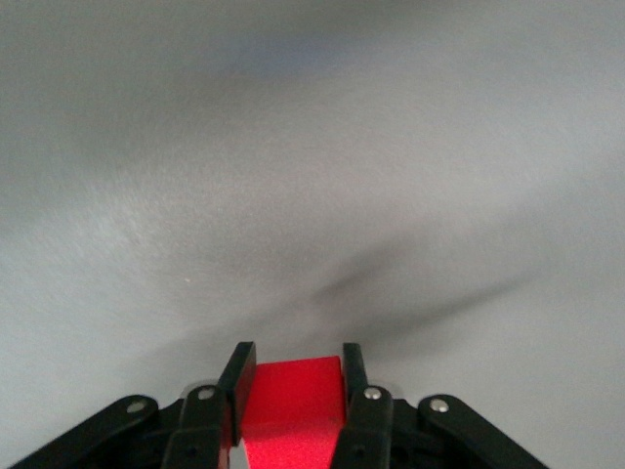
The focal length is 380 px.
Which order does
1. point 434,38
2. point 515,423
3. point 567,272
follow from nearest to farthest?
1. point 434,38
2. point 567,272
3. point 515,423

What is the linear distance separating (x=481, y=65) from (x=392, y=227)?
8.3 centimetres

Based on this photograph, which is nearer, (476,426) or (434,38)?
(476,426)

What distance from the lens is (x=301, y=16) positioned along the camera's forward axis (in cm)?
16.6

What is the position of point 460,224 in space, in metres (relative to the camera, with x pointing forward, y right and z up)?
(0.186, 0.072, 0.006)

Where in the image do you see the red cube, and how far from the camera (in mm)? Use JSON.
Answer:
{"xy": [290, 411], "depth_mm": 131}

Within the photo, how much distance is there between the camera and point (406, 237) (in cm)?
18.8

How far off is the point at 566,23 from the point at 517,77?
0.029 m

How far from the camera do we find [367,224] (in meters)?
0.187

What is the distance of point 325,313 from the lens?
0.650ft

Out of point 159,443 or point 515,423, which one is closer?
point 159,443

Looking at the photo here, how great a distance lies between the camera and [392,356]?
0.666 ft

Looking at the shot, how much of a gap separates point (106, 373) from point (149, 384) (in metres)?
0.025

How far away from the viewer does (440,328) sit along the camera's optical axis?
19.9 centimetres

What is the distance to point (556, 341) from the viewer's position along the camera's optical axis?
199 millimetres

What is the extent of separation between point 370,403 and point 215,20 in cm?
16.8

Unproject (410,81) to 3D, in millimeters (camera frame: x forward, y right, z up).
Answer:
(171, 44, 70)

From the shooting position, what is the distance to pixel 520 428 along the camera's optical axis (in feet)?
0.694
